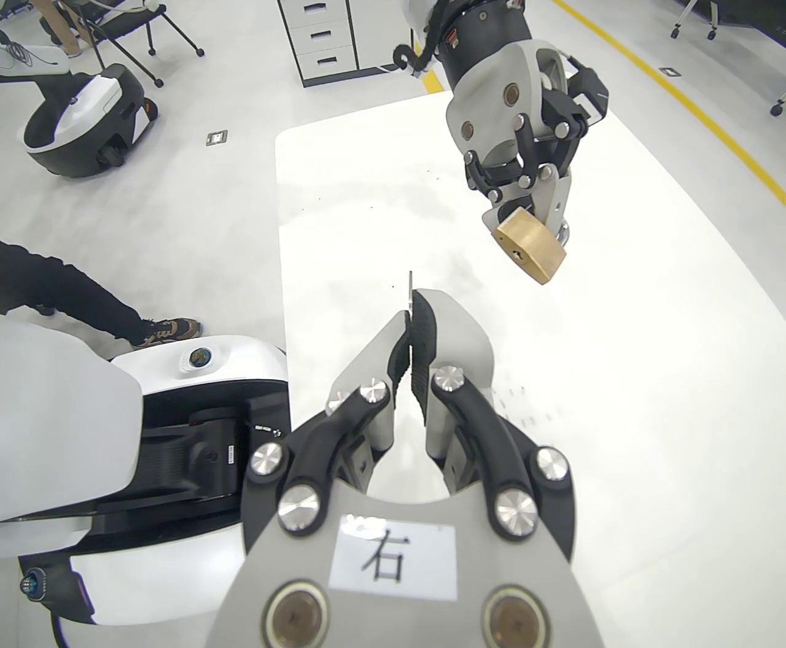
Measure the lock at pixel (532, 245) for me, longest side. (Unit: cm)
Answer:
4.6 cm
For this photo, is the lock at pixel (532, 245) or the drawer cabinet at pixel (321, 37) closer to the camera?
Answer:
the lock
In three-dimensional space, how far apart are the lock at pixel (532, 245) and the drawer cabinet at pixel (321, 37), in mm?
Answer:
2269 mm
